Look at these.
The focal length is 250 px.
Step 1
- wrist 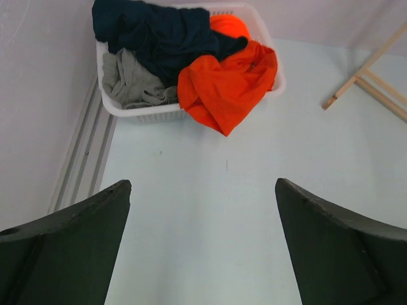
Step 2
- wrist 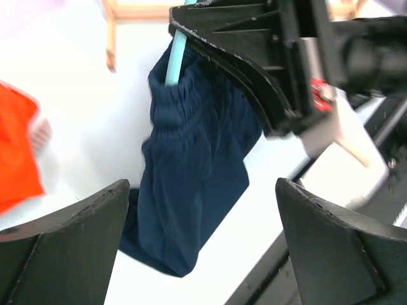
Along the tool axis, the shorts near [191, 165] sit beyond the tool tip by 5.4 centimetres.
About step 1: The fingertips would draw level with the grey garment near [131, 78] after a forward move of 29.6 centimetres.
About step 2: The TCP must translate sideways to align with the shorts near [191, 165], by 1.1 centimetres to the left.
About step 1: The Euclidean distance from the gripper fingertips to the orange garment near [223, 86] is 27.8 centimetres.
